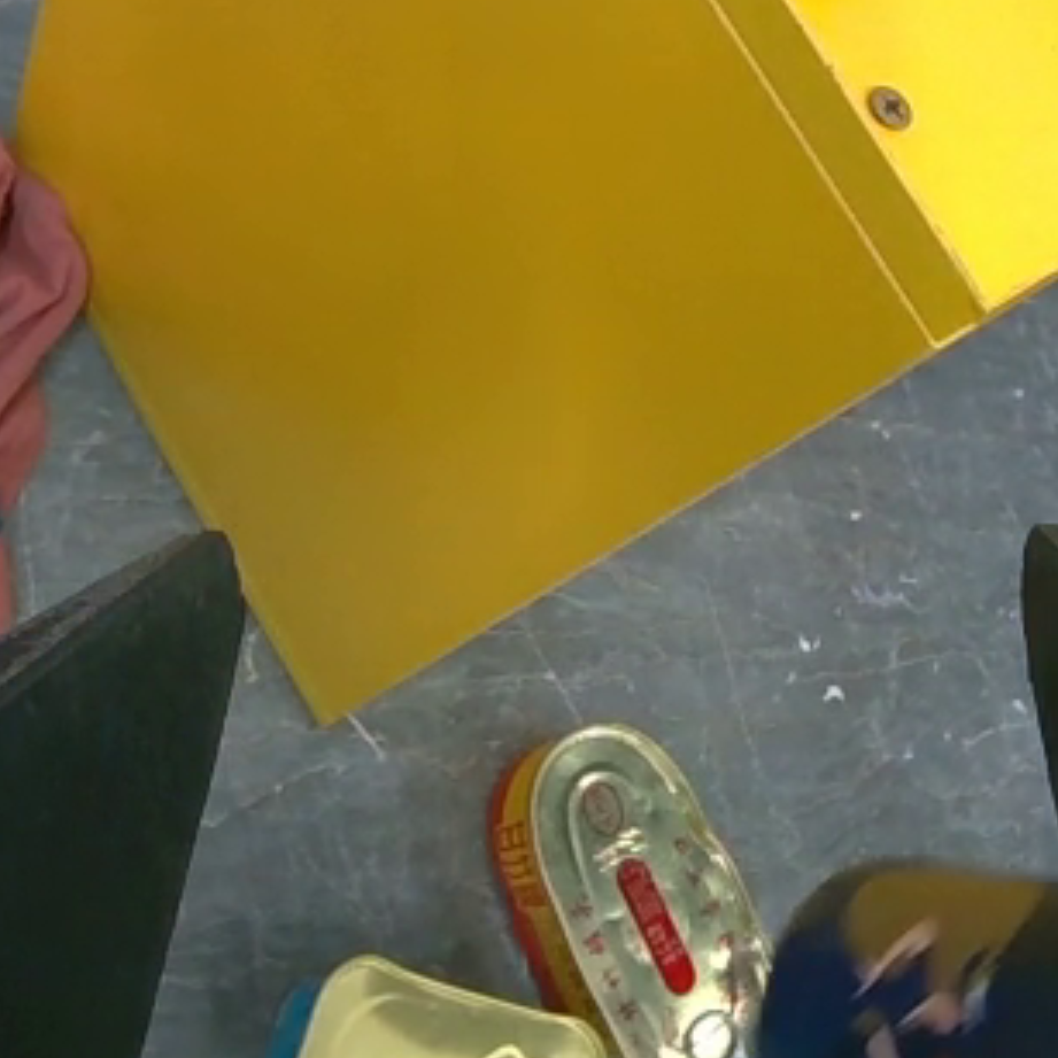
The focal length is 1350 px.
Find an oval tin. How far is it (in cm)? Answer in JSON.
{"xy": [642, 939], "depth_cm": 46.8}
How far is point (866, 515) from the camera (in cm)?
64.9
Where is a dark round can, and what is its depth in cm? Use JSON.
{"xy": [935, 1042], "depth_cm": 22.0}
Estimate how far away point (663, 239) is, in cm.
25.5
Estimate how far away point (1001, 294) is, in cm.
21.1
